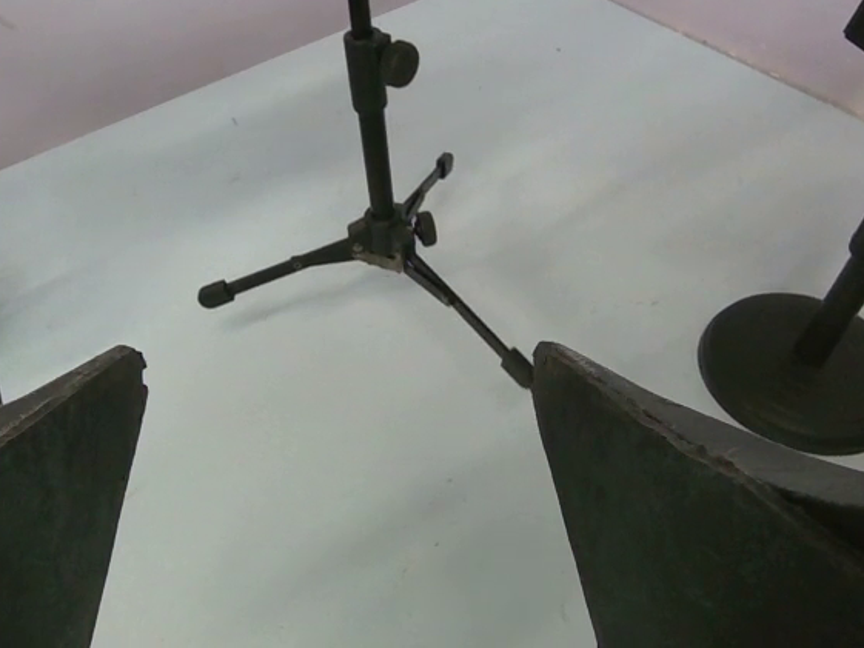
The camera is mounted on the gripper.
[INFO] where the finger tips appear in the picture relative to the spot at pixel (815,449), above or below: Above.
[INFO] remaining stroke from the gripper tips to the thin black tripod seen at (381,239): 0.190 metres.
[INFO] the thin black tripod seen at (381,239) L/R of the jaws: Right.
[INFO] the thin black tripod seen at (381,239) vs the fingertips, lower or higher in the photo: Higher.
